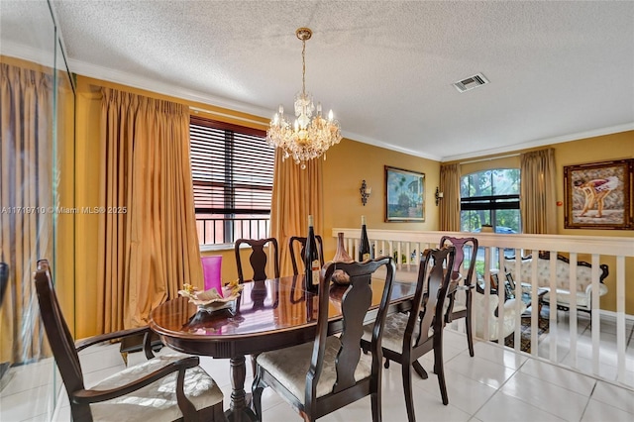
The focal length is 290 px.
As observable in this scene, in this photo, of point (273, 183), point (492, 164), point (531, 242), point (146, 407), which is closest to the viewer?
point (146, 407)

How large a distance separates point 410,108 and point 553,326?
282 cm

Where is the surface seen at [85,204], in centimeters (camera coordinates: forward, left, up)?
(271, 219, 6)

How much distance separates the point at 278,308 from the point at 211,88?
2700 mm

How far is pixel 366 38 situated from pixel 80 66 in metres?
2.63

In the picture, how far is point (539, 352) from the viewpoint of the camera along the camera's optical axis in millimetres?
3137

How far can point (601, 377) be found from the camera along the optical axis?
2.12 metres

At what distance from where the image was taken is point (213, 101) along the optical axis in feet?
11.3

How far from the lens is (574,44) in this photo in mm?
2361

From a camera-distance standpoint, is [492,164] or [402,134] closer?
[402,134]

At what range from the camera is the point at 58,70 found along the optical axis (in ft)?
7.06

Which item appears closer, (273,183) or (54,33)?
(54,33)

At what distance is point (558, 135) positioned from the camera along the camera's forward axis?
15.9 feet

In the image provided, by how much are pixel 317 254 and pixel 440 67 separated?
2.15 metres

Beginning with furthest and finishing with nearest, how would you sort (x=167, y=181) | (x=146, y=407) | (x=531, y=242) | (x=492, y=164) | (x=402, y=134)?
(x=492, y=164), (x=402, y=134), (x=167, y=181), (x=531, y=242), (x=146, y=407)

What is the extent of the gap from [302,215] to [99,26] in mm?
2852

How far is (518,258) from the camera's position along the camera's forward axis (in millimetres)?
2557

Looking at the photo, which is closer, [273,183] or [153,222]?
[153,222]

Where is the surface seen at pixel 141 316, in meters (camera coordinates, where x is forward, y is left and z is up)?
(2.84, 1.74, -1.04)

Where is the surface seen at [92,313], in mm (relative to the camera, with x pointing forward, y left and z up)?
(2717, 2122, -970)

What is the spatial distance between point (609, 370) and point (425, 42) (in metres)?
3.50

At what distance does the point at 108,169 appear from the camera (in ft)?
9.06

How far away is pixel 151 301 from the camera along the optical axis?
293 cm
